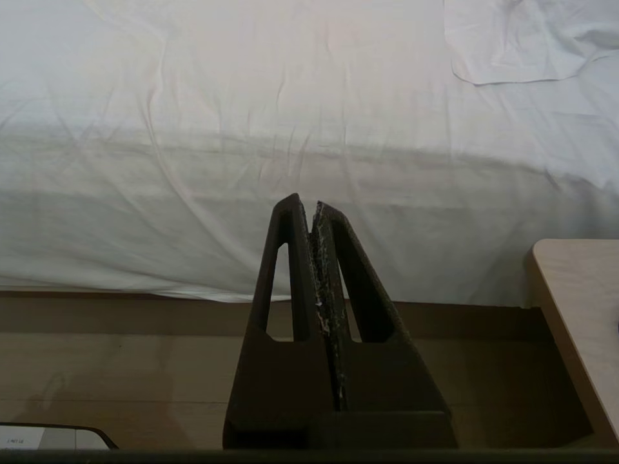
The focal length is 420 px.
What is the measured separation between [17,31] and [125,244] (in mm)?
242

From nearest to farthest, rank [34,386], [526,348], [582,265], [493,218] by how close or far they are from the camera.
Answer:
[582,265]
[493,218]
[34,386]
[526,348]

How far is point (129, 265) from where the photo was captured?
45.3cm

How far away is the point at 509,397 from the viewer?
0.77 meters

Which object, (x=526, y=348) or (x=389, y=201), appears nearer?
(x=389, y=201)

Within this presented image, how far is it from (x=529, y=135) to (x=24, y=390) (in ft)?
2.84

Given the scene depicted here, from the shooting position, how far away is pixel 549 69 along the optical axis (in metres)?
0.40

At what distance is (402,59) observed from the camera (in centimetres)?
39.9

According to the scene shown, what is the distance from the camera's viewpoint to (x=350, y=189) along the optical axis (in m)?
0.38

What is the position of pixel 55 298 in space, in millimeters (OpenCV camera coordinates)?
(-526, 138, 821)

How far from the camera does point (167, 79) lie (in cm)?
37.8

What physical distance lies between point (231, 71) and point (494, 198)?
0.27 meters

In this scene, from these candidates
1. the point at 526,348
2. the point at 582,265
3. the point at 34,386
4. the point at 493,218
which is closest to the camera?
the point at 582,265

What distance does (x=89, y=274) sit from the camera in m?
0.47

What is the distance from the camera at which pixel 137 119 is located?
0.36 m

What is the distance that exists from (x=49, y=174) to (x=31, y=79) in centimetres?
8.9

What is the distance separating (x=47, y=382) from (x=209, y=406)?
0.30m

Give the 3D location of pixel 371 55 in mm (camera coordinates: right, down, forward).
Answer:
(58, -168, 399)

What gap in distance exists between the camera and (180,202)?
1.275 ft

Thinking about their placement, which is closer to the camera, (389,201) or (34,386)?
(389,201)

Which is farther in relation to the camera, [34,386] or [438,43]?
[34,386]

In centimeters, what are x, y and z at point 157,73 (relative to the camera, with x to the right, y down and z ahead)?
(-14.4, -14.9, 38.0)

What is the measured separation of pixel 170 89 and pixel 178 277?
0.21m
